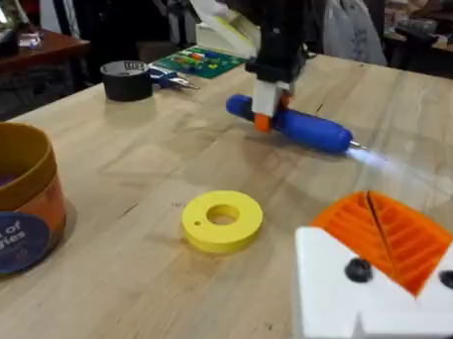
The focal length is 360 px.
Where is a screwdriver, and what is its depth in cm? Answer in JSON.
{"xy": [313, 132], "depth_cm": 54.8}
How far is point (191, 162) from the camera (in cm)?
51.5
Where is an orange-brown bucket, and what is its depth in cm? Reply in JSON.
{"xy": [14, 194], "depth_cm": 29.7}
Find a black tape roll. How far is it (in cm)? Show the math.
Position in the image: (126, 74)
Edges: (105, 85), (149, 76)
Size in pixels = √((149 - 105)² + (85 - 76)²) = 45 px
Real size ≈ 7.9 cm
Distance from the camera = focal length · real size / size in pixels = 360 · 7.9 / 45 = 63.2 cm
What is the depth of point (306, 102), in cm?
71.2
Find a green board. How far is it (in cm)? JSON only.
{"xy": [200, 62], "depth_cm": 85.2}
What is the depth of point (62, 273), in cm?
34.5
